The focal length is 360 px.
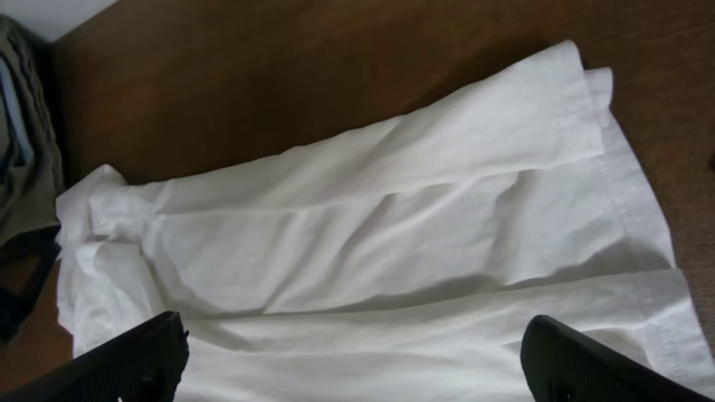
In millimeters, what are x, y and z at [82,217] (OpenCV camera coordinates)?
(-339, 22, 447)

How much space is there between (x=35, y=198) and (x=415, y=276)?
1.636ft

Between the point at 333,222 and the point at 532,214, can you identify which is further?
the point at 333,222

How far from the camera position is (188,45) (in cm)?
38.5

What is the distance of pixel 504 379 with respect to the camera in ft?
0.801

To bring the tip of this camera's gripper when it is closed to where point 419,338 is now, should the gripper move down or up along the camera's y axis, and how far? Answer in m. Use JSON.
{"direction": "down", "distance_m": 0.069}

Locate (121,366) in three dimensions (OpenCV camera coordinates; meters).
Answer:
(-0.045, 0.032, 0.069)

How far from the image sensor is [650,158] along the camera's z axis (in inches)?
8.23

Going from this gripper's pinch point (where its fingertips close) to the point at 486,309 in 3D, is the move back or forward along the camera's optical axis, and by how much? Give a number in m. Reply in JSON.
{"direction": "forward", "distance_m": 0.155}

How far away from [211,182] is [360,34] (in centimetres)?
20.5

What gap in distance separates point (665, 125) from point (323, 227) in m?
0.239

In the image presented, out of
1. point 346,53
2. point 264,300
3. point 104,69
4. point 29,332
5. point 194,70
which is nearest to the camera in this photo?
point 346,53

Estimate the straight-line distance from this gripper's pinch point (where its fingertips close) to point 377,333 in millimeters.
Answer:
205

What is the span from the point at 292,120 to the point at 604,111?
0.767 feet

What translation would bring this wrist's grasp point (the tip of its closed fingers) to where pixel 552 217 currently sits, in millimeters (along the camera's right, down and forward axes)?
(128, -24, 137)

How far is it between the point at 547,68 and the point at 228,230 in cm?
30.2

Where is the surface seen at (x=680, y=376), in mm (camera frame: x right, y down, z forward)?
(184, 100, 203)

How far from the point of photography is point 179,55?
1.283 ft

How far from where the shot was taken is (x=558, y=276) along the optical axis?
23.0 centimetres

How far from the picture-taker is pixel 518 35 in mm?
241

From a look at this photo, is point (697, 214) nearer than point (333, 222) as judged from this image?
Yes

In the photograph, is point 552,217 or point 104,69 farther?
point 104,69

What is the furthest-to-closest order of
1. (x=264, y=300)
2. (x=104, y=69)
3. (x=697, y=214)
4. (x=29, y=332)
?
(x=29, y=332)
(x=104, y=69)
(x=264, y=300)
(x=697, y=214)

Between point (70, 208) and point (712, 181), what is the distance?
610 millimetres

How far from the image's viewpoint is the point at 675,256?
0.204 metres

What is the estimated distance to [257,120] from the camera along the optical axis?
0.342 metres

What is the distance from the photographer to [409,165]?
275 mm
